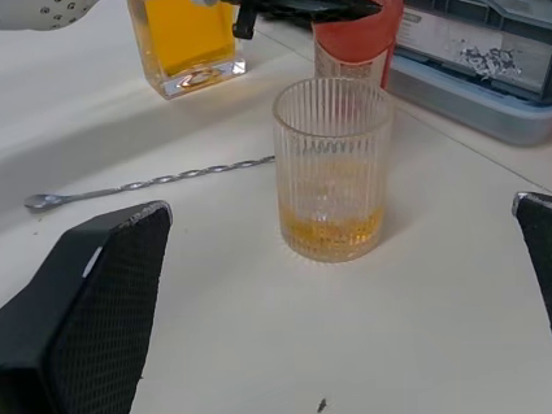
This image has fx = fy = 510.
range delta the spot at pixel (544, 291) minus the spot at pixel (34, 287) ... 2.6cm.
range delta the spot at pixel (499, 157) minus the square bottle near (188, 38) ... -6.1cm.
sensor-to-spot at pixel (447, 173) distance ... 38.0cm.
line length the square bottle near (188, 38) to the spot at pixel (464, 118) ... 25.1cm.
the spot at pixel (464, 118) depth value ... 41.3cm.
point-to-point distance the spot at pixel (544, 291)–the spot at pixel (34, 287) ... 8.5cm.
